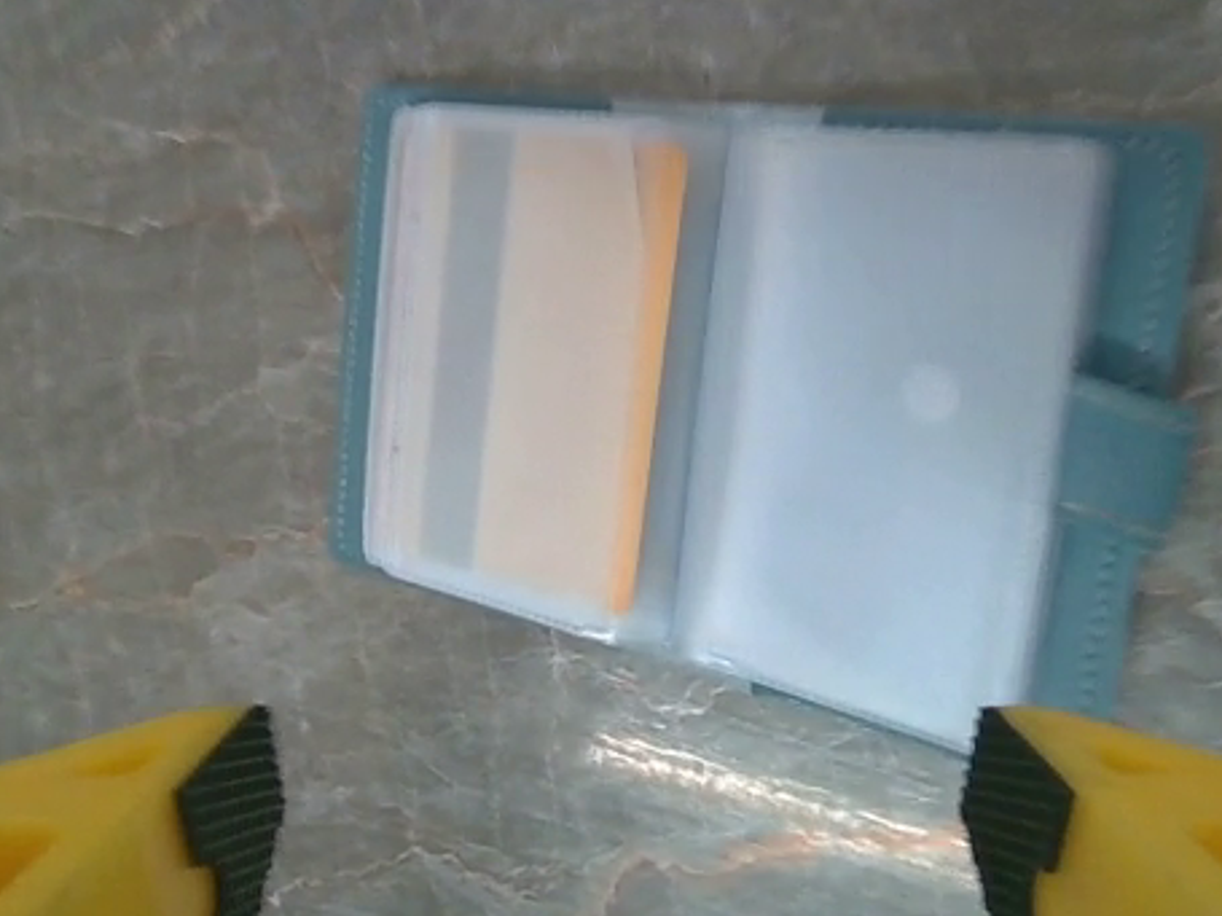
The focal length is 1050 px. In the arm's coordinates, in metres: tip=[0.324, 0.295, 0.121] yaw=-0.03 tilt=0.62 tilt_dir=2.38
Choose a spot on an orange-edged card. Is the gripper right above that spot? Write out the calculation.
Orange-edged card: at (554, 369)
Spot straight below the gripper: (878, 549)
Offset right in the picture ≈ -0.061 m
Offset up in the picture ≈ 0.028 m
Picture right, in the arm's axes = (cos(yaw), sin(yaw)) = (cos(-0.03), sin(-0.03)) = (1.000, -0.030)
Picture up, in the arm's axes = (-sin(yaw), cos(yaw)) = (0.030, 1.000)
Move = offset right × picture right + offset up × picture up = -0.061 × (1.000, -0.030) + 0.028 × (0.030, 1.000) = (-0.060, 0.030) m
Target = tip + move = (0.324, 0.295) + (-0.060, 0.030) = (0.264, 0.325) m
Distance to move = √((-0.060)² + 0.030²) = 0.067 m
Lined up (within 0.02 m)? 0.067 ≥ 0.02, so no
